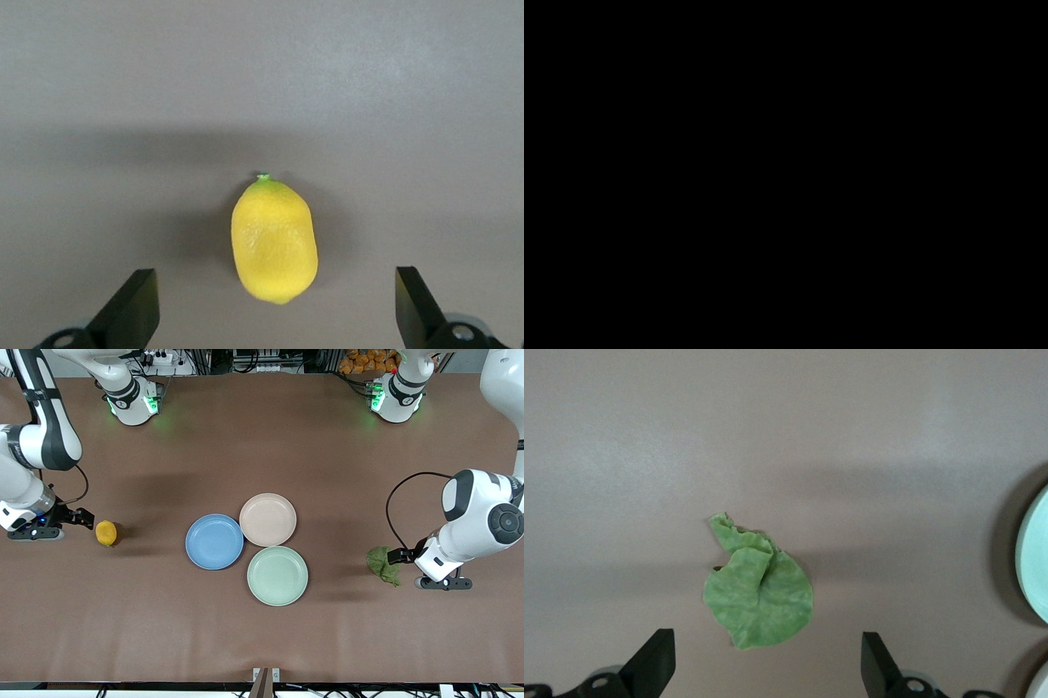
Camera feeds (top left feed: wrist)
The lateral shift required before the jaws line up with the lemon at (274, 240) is 7 millimeters to the left.
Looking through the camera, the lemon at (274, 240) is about 254 millimeters away.
